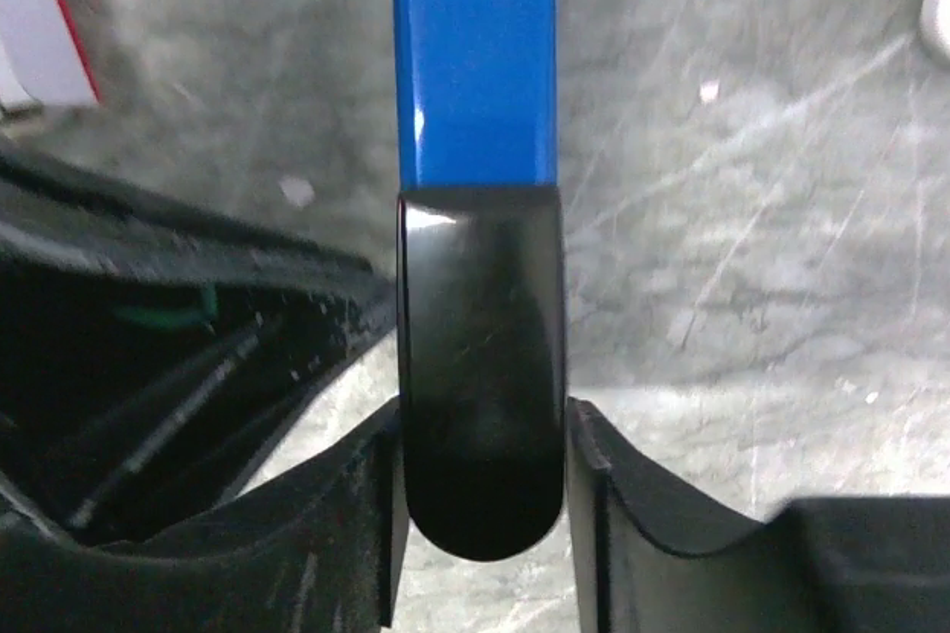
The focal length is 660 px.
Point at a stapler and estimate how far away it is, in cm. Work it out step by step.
Location: (476, 78)
Edges: (397, 267), (563, 263)
Span in the image = √((563 − 397)² + (267 − 263)²) = 166 px
Real span ≈ 2.6 cm
Depth = focal length × real span / span in the image = 660 × 2.6 / 166 = 10.3 cm
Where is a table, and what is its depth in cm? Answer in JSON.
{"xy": [804, 276], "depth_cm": 16.8}
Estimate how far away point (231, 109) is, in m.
0.148
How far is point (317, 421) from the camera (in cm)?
17.8
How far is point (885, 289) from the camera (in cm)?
17.0
